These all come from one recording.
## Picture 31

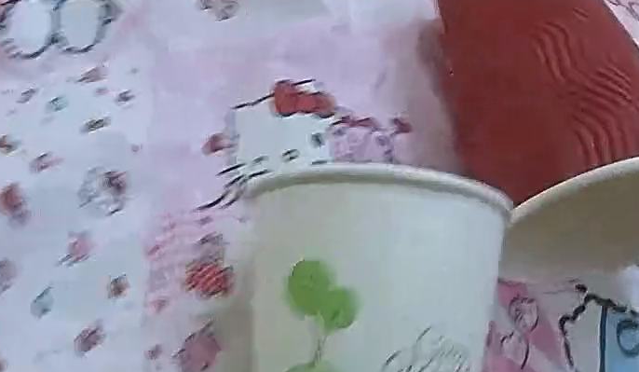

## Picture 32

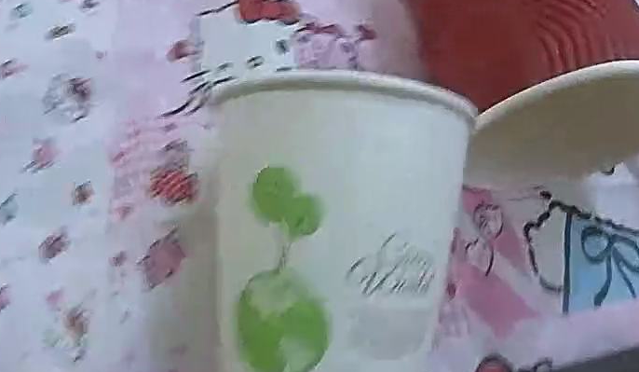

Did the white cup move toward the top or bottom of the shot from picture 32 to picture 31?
Bottom
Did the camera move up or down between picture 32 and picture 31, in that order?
Up
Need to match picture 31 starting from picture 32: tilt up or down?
Up
